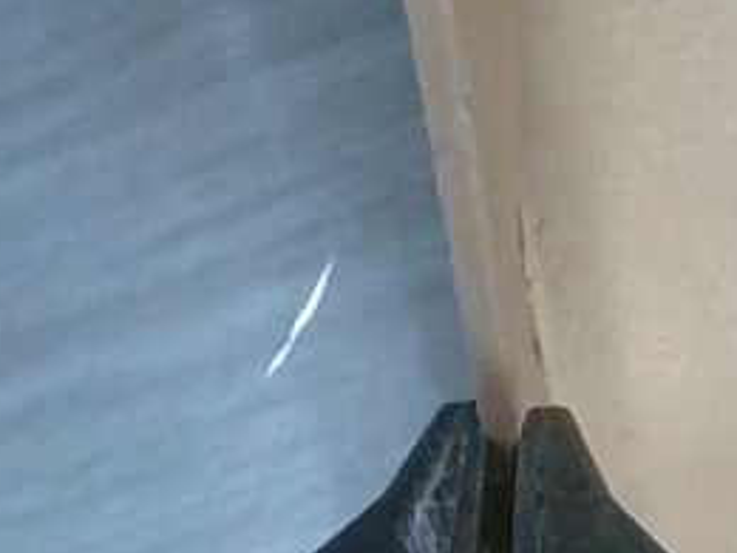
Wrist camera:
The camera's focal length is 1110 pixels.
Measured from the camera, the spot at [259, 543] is 8.3 inches away.
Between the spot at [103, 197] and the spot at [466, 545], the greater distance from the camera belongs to the spot at [103, 197].
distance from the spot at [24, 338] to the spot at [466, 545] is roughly 4.8 inches
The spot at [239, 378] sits 7.8 inches from the camera.
